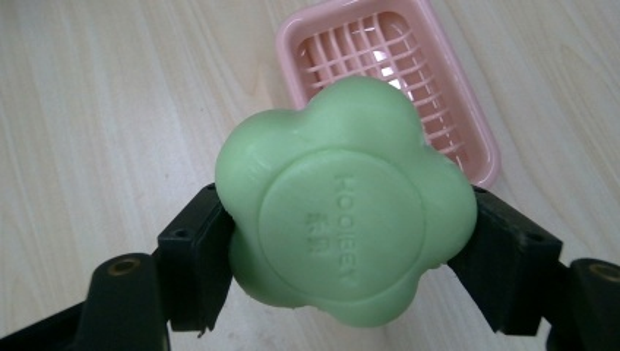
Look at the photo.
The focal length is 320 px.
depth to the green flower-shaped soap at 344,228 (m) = 0.07
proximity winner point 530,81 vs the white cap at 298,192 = white cap not found
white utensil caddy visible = no
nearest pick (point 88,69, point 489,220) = point 489,220
